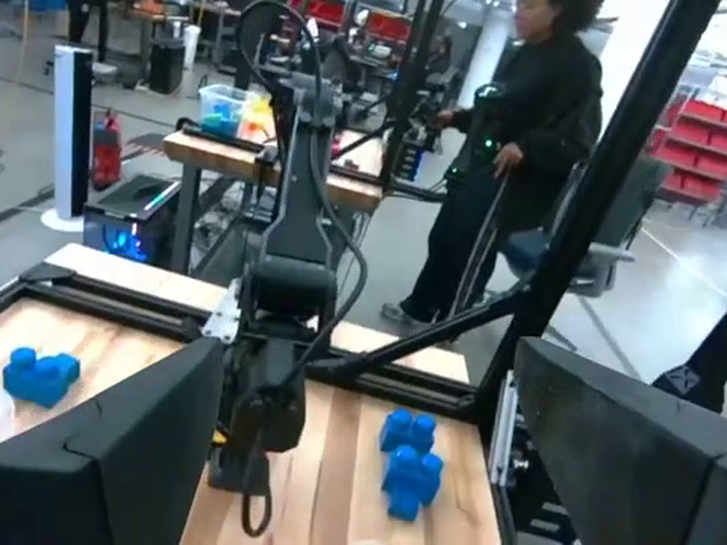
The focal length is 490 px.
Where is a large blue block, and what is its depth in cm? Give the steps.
Location: (38, 377)
Edges: (32, 401), (45, 358)
Size in pixels = sqrt((45 - 32)**2 + (401 - 358)**2) = 45 px
Physical size ~ 5.3 cm
Depth = focal length * physical size / size in pixels = 490 * 5.3 / 45 = 57.7 cm
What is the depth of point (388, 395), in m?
0.76
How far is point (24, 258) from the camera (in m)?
2.42
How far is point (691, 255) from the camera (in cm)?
516.1
